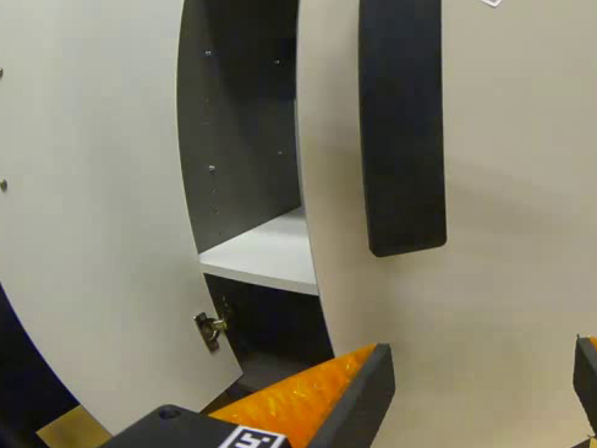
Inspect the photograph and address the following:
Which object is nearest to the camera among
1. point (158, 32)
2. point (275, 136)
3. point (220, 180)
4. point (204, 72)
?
point (158, 32)

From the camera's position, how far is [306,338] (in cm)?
65.7

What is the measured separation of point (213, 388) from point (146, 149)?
349 millimetres

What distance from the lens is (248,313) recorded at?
0.590 metres

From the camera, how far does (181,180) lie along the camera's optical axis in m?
0.451

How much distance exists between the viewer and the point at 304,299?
28.23 inches

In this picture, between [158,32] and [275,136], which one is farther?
[275,136]

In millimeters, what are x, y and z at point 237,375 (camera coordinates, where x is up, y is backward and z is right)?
(-247, -546, -112)

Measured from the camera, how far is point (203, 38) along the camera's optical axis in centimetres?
43.9

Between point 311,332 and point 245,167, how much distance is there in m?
0.332

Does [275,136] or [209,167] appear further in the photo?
[275,136]

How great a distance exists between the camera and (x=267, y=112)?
576 mm

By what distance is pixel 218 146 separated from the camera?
507mm

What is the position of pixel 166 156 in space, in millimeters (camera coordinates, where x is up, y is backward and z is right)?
(77, -428, -157)

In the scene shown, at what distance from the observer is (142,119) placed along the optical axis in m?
0.391

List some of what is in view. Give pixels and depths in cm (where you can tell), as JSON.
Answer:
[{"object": "bare shelf", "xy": [259, 253], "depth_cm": 49.2}, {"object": "black handle", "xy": [403, 86]}]

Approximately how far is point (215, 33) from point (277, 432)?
49.8 cm

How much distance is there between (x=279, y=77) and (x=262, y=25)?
99 millimetres
